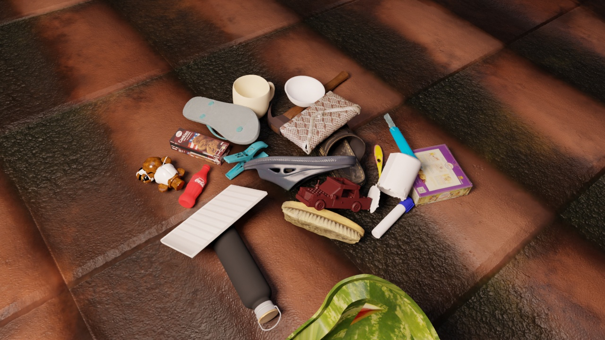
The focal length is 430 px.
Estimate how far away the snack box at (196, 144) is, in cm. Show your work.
Edges: (172, 136), (226, 155)
True span parallel to the image plane ≈ 14.5 cm
Apparent span = √((226 - 172)² + (155 - 136)²) = 57 px
Distance from the camera = focal length · true span / apparent span = 430 · 14.5 / 57 = 109.4 cm
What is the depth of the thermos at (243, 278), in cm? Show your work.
Edges: (222, 232), (274, 327)
True span parallel to the image plane ≈ 21.5 cm
Apparent span = √((274 - 222)² + (327 - 232)²) = 108 px
Distance from the camera = focal length · true span / apparent span = 430 · 21.5 / 108 = 85.6 cm
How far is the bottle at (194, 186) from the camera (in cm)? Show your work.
Edges: (208, 164), (183, 206)
True span parallel to the image plane ≈ 11.5 cm
Apparent span = √((208 - 183)² + (206 - 164)²) = 49 px
Distance from the camera = focal length · true span / apparent span = 430 · 11.5 / 49 = 100.9 cm
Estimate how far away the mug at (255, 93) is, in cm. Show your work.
Edges: (233, 83), (269, 103)
True span parallel to the image plane ≈ 11.2 cm
Apparent span = √((269 - 233)² + (103 - 83)²) = 41 px
Distance from the camera = focal length · true span / apparent span = 430 · 11.2 / 41 = 117.5 cm
